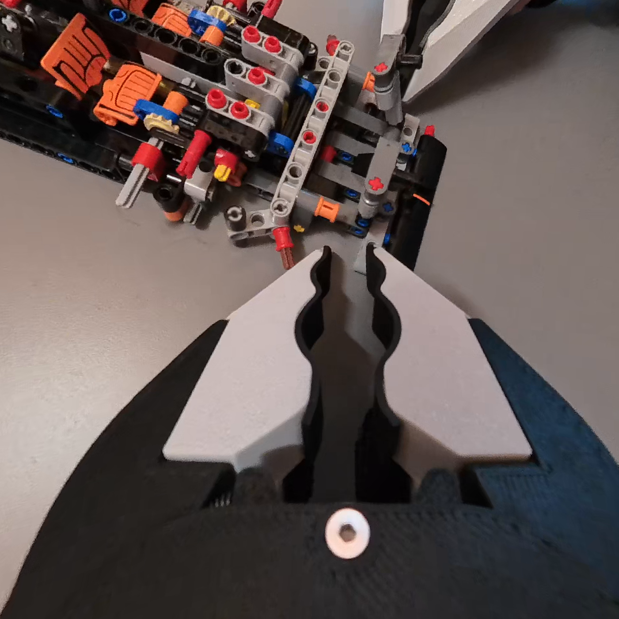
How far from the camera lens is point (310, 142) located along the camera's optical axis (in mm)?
136

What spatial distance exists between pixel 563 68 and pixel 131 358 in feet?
0.946

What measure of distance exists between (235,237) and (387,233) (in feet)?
0.217

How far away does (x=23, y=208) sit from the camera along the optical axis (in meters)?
0.142

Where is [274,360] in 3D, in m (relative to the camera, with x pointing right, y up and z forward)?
(-0.007, -0.011, 0.084)

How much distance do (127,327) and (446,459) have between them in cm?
12.1

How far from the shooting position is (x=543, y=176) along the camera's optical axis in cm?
18.2

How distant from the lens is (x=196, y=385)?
8.0 cm

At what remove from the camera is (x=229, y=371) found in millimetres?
83

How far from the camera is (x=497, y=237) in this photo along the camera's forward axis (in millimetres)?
171

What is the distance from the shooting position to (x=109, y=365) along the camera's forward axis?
138 millimetres

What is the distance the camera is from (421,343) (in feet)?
0.278

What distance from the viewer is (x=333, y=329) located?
15.2 cm

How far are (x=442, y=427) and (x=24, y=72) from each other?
163 mm

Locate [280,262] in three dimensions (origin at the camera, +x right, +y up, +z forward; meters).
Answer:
(-0.011, 0.021, 0.152)

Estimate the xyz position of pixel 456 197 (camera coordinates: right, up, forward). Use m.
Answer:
(0.076, 0.058, 0.172)

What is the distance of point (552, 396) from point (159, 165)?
0.451 feet

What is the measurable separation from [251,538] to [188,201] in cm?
12.6
